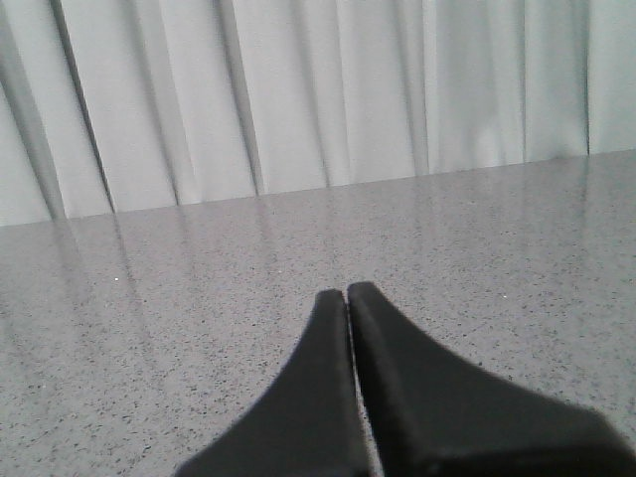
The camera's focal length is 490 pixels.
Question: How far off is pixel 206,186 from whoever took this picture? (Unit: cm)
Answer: 78.1 centimeters.

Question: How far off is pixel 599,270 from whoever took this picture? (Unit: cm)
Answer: 43.7 centimeters.

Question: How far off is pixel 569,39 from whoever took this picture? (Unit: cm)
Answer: 69.5 centimeters.

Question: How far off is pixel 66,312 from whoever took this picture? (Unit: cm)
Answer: 46.6 centimeters.

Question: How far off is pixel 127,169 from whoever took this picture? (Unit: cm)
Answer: 78.4 centimeters.

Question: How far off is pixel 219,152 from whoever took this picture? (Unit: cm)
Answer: 76.3 centimeters.

